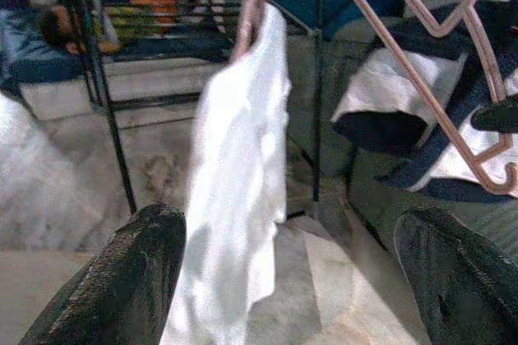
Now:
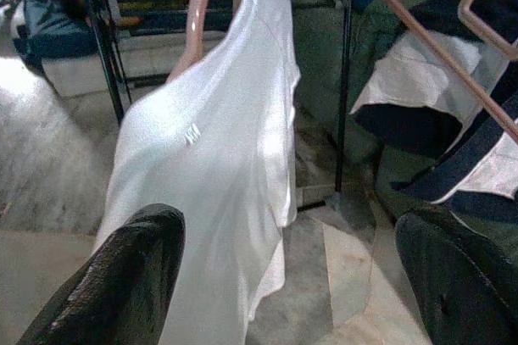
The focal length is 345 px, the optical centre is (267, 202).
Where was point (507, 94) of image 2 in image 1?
[463, 96]
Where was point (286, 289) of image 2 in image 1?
[275, 293]
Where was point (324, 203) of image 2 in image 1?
[304, 213]
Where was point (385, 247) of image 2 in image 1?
[362, 250]
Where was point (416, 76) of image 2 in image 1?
[388, 86]
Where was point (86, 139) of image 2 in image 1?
[66, 160]
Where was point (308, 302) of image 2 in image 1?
[296, 304]
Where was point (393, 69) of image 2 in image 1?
[368, 81]
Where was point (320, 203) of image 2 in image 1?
[300, 212]
